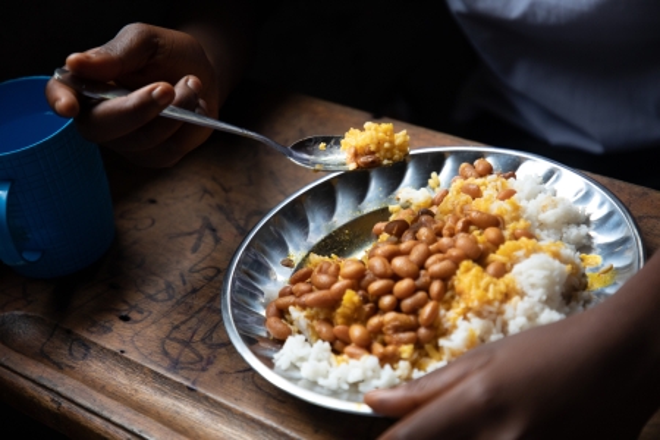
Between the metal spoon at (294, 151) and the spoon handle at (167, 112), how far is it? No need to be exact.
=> 8 cm.
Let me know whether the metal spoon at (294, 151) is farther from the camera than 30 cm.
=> Yes.
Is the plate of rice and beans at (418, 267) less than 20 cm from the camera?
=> No.
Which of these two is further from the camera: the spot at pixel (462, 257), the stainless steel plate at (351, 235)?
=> The stainless steel plate at (351, 235).
